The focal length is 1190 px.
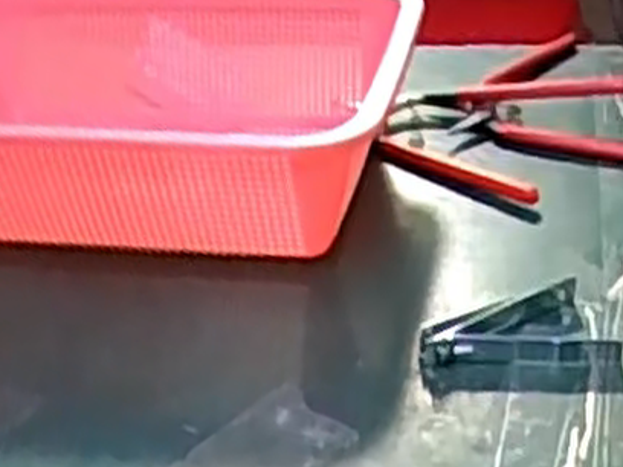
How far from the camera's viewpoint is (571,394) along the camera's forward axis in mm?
435

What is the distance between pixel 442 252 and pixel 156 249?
127 mm

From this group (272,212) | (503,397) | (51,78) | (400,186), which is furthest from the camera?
(51,78)

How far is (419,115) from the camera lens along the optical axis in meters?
0.638

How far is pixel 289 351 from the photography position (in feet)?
1.560

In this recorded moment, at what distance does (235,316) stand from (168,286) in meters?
0.039

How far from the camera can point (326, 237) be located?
0.515 metres

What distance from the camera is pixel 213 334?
49.1cm

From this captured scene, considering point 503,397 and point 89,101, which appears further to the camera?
point 89,101

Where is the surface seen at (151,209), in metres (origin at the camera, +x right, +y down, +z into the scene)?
(-0.068, -0.010, 0.510)

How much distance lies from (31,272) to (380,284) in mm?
158

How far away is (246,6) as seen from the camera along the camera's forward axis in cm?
62.6

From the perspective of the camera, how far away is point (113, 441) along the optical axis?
42.9 centimetres

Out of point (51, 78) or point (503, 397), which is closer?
point (503, 397)

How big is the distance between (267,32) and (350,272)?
168 mm

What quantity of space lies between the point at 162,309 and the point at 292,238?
0.063 meters

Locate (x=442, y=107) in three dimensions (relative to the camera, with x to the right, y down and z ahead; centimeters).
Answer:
(7.1, -6.8, 64.3)

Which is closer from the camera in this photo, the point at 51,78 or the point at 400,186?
the point at 400,186

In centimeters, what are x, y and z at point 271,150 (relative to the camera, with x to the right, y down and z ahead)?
(-1.6, -3.2, 46.1)

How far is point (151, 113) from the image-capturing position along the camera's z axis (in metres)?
0.651

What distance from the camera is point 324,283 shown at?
0.524 metres

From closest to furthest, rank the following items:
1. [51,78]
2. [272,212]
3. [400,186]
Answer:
[272,212] < [400,186] < [51,78]

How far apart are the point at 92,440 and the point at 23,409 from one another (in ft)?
0.115
